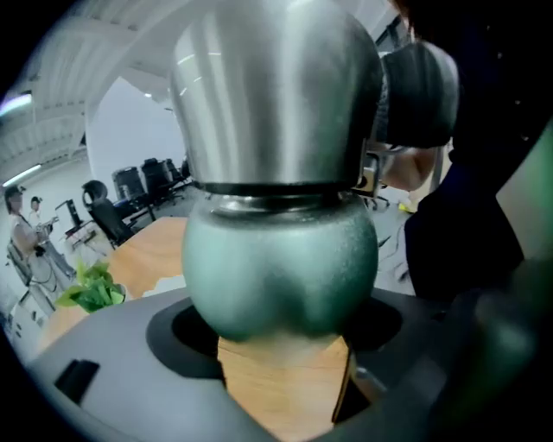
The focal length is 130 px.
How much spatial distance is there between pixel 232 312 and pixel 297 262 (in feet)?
0.122

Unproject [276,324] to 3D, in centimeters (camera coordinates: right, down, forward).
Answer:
(-0.1, 4.6, 4.9)

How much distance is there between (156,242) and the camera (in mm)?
461

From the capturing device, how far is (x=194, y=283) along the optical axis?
5.5 cm

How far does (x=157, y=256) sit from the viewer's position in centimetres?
37.8

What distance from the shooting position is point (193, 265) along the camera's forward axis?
5.5cm

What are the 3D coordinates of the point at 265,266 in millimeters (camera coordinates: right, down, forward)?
(-4, 18, 48)

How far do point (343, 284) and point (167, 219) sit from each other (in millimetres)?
943

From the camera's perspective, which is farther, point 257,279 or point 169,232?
point 169,232

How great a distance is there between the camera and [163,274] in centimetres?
30.9

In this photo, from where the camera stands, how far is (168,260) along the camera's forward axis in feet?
1.203

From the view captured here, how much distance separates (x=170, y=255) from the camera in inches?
15.22

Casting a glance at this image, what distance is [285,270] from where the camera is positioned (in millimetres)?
48

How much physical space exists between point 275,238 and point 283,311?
31 millimetres

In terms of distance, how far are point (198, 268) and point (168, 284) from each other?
0.339 metres

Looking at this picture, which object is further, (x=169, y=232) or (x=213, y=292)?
(x=169, y=232)
